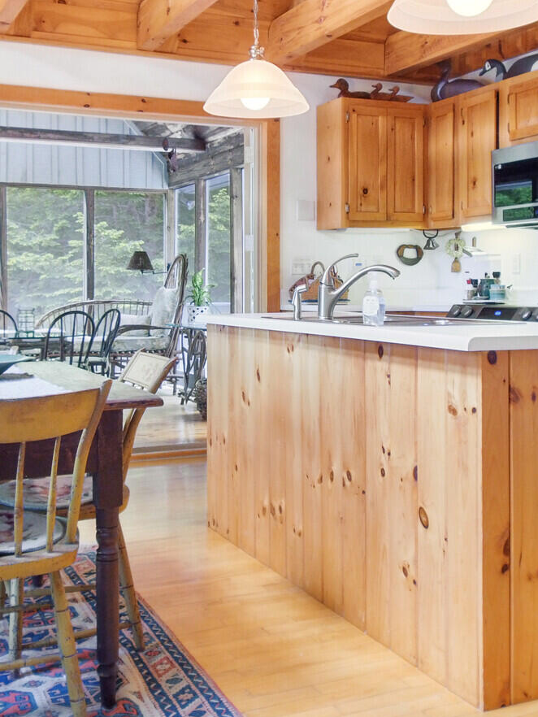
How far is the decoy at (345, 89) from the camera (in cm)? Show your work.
Edge pixels: (335, 81), (370, 99)
Actual span ~ 23.8 cm
Span in the image = sqrt((370 - 335)**2 + (99 - 81)**2) = 39 px
Focal length ~ 830 px
Depth = focal length * actual span / span in the image = 830 * 23.8 / 39 = 506.5 cm
